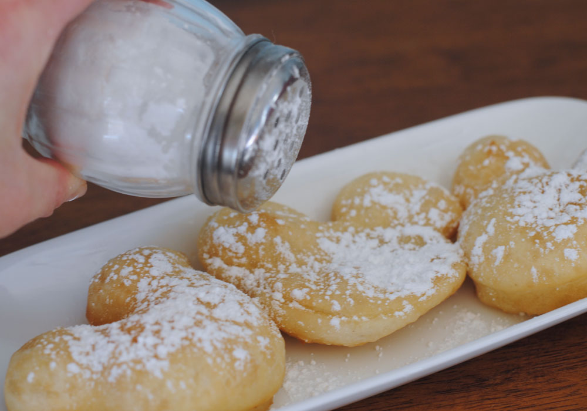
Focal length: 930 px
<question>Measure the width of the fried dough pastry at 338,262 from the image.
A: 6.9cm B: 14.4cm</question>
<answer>A: 6.9cm</answer>
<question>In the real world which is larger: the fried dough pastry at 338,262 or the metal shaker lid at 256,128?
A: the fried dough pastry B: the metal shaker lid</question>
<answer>A: the fried dough pastry</answer>
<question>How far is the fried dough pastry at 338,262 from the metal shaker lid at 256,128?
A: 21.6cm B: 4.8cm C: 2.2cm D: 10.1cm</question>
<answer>D: 10.1cm</answer>
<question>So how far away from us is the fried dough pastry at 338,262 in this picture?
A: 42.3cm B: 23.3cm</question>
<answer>A: 42.3cm</answer>
